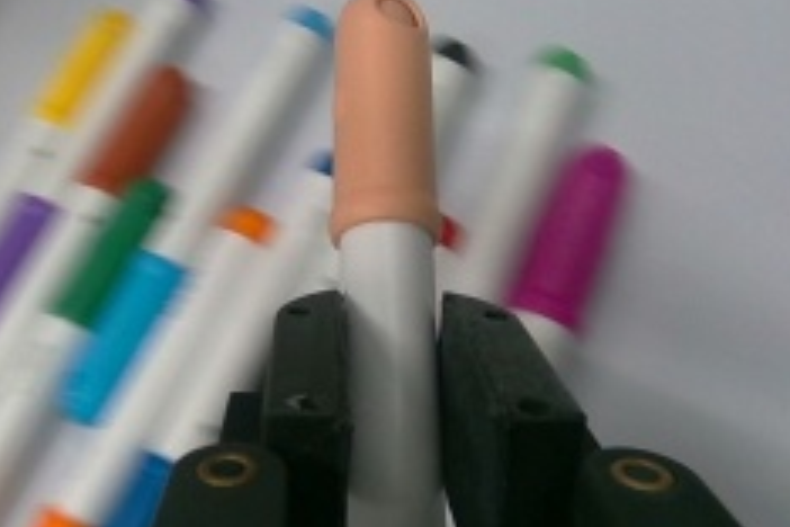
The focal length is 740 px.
**Question:** Set the gripper width for the magenta-capped marker at (551, 288): how wide is it (centimeters)? Leave out the unit.
**Answer:** 1.6

**Question:** What distance separates the magenta-capped marker at (551, 288) from the camera (centimeters)? Leave out the unit.
**Answer:** 16.4

